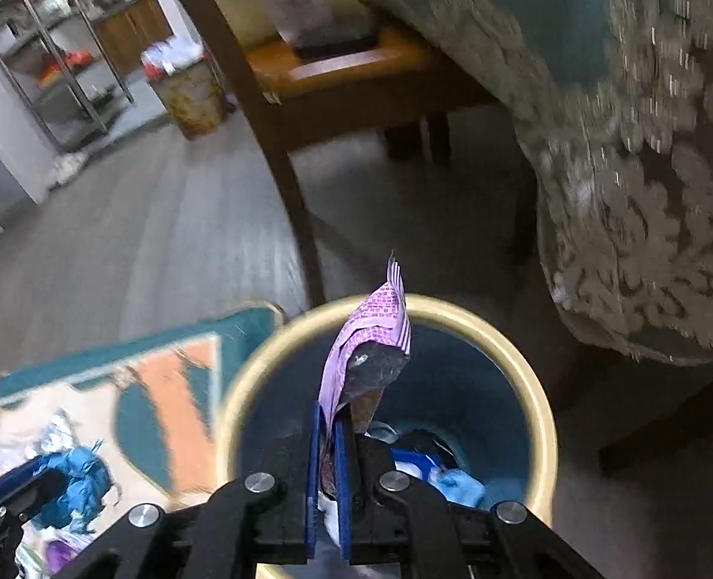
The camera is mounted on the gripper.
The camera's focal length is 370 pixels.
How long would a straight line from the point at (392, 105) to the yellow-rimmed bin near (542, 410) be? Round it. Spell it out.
twelve inches
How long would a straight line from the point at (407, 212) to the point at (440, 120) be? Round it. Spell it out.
nine inches
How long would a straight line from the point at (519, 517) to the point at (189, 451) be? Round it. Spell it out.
twelve inches
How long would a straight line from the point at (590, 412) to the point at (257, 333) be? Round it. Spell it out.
nineteen inches
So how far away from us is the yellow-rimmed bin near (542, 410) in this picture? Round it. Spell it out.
nine inches
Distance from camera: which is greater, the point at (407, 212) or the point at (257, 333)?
the point at (407, 212)
